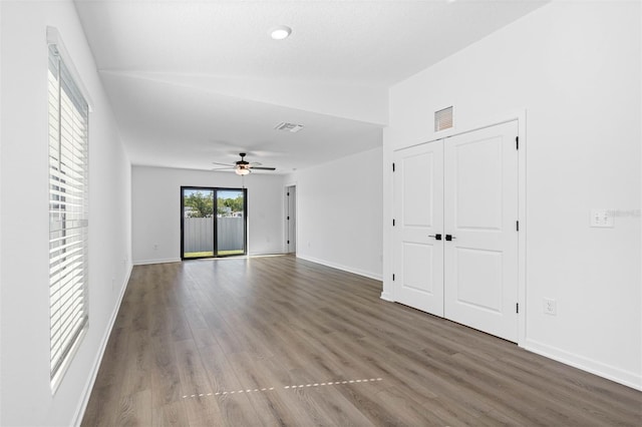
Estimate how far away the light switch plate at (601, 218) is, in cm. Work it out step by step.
Edge pixels: (590, 218), (613, 218)
Physical size ≈ 17.1 cm
Apparent size = 613 − 590 = 23 px
Focal length ≈ 340 px
Distance from the camera = focal length × physical size ÷ apparent size = 340 × 17.1 ÷ 23 = 252.8 cm
